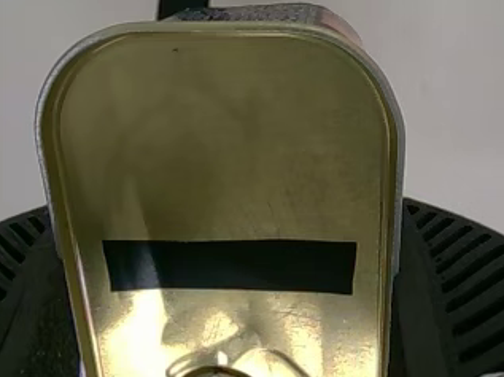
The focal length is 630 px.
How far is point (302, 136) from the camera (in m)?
0.094
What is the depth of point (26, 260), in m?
0.099
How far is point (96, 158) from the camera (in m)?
0.097
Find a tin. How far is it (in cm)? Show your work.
Pixel: (224, 137)
Edge pixels: (64, 270), (396, 270)
Apparent size = 396 − 64 = 332 px
Actual size ≈ 5.4 cm
Depth = focal length × actual size ÷ apparent size = 630 × 5.4 ÷ 332 = 10.2 cm
